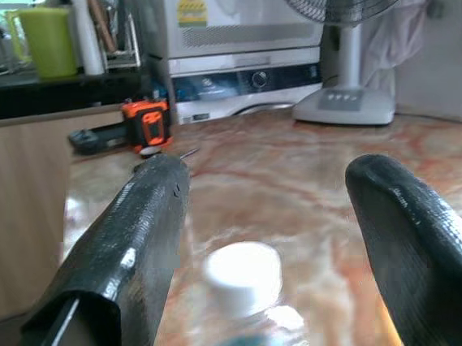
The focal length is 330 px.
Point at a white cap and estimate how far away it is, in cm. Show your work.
Location: (242, 272)
Endpoints: (232, 244), (259, 311)
Apparent size = sqrt((259 - 232)**2 + (311 - 244)**2) = 72 px
Real size ~ 3.0 cm
Depth = focal length * real size / apparent size = 330 * 3.0 / 72 = 13.8 cm
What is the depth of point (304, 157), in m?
0.576
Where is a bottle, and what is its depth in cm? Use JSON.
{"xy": [246, 313], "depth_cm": 13.5}
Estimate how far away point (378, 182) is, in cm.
8.4
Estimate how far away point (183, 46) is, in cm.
94.0
